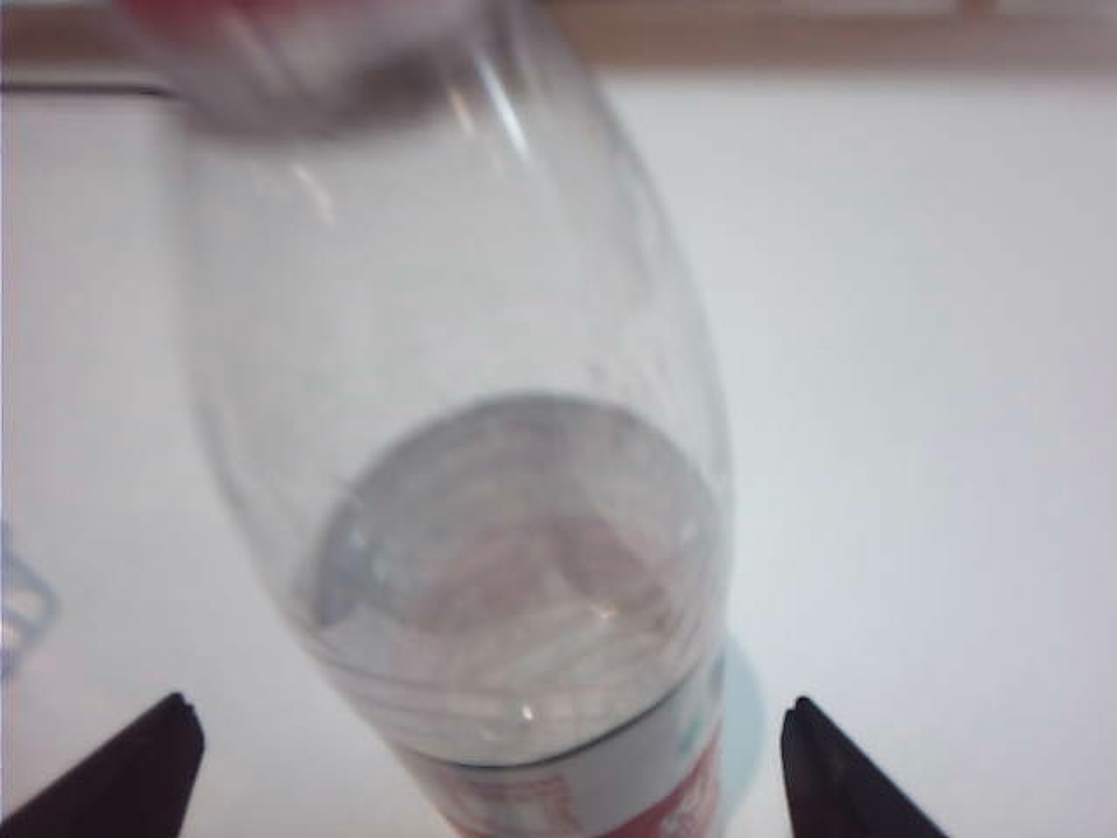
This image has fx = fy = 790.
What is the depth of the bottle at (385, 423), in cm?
31.2
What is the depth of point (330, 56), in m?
0.526
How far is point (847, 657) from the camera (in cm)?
23.1
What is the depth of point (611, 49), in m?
0.486
